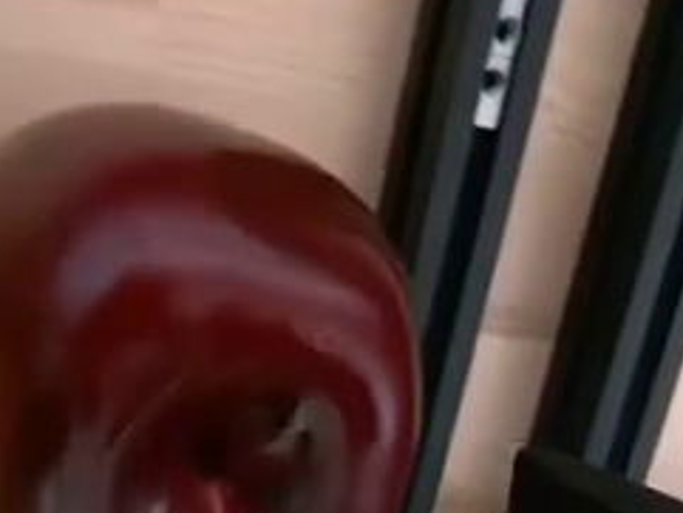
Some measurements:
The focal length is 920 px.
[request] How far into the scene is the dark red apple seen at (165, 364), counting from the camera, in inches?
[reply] 4.3 inches
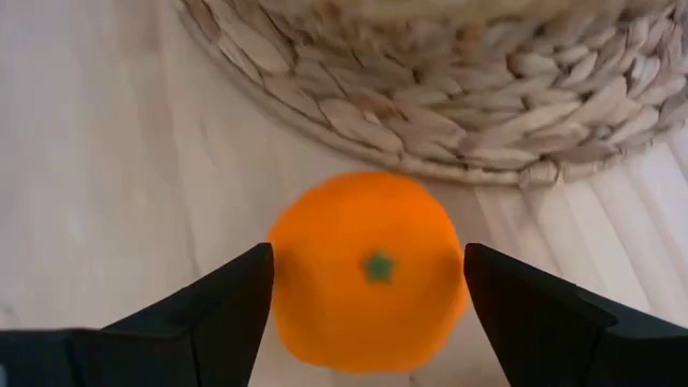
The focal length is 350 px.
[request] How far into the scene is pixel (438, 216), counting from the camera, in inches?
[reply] 4.3 inches
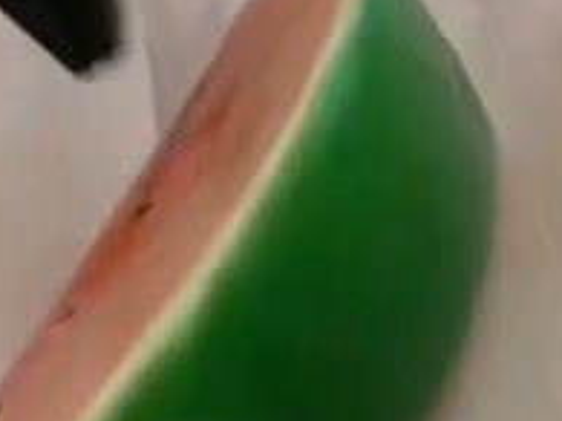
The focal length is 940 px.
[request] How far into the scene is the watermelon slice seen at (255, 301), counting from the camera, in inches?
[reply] 4.5 inches
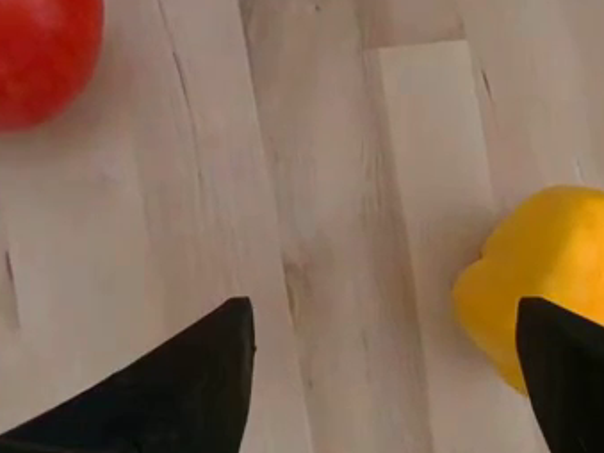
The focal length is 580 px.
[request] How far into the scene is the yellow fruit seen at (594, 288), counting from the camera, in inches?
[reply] 6.5 inches
